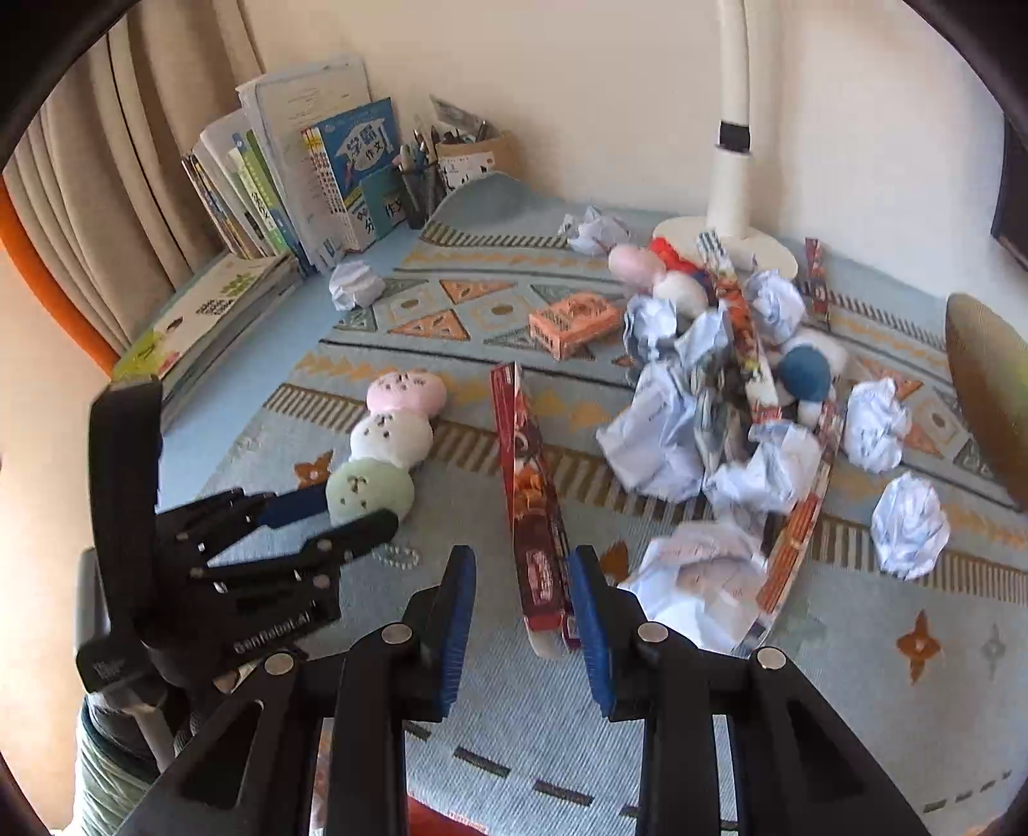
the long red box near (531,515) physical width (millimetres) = 25
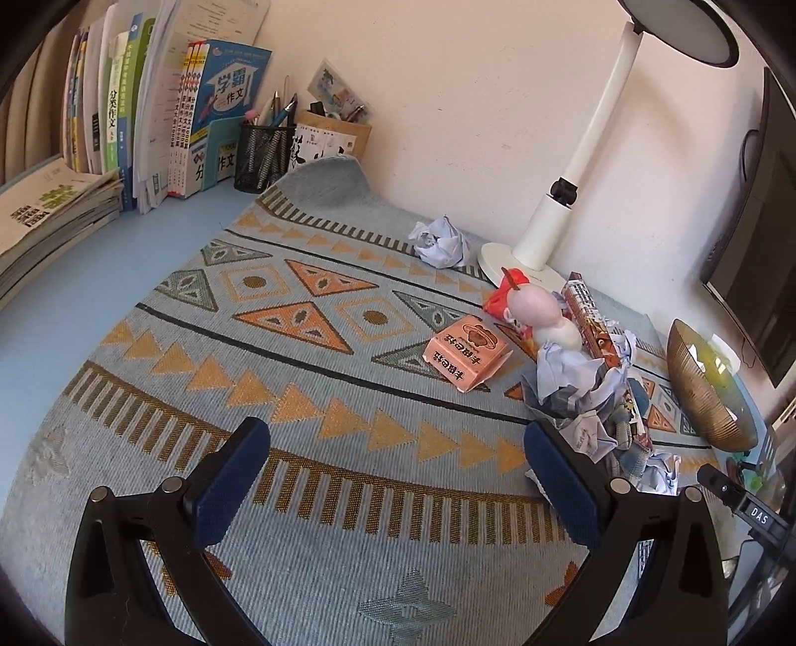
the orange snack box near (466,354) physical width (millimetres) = 47
